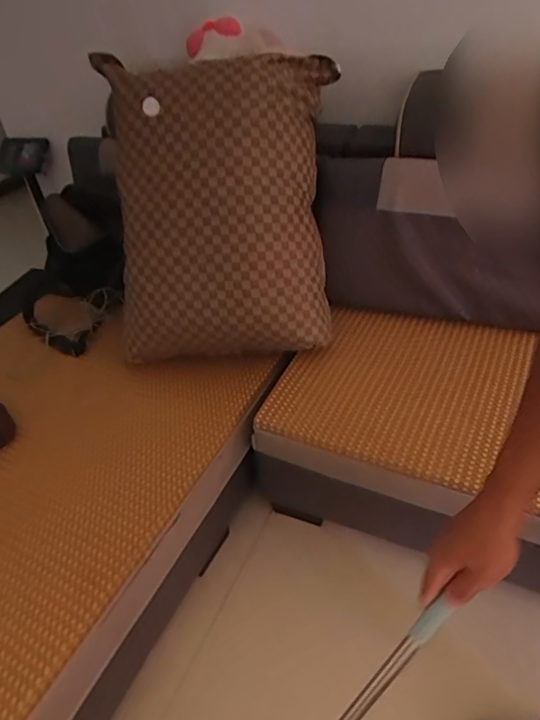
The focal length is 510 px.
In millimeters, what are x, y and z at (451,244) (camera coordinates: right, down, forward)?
(455, -288, 1281)

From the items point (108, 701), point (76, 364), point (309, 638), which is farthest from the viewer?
point (76, 364)

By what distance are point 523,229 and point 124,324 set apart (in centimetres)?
100.5

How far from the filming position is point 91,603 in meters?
0.88

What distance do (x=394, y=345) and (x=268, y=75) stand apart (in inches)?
27.58

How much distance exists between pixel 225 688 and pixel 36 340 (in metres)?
1.02

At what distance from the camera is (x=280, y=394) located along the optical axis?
1215 mm

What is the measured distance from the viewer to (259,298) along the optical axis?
1180 mm

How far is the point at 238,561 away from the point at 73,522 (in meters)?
0.51

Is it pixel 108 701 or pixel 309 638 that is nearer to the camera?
pixel 108 701

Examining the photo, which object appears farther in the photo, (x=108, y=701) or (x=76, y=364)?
(x=76, y=364)

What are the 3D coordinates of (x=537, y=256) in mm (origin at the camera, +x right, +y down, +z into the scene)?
(648, -251, 1240)

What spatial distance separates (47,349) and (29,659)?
2.782 ft

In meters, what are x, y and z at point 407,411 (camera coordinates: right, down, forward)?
(0.313, 0.117, 1.169)

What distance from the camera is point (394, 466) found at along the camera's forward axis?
1047 millimetres

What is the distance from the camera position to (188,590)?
1.25 metres

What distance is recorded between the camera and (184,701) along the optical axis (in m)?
1.11

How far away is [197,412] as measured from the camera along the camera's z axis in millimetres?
1230

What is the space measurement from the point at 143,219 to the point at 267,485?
75.6 centimetres

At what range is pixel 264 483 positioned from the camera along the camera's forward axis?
4.527 feet

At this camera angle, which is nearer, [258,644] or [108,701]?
[108,701]

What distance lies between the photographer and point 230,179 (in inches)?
43.85

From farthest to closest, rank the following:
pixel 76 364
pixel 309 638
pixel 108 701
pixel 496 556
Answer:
pixel 76 364
pixel 309 638
pixel 108 701
pixel 496 556
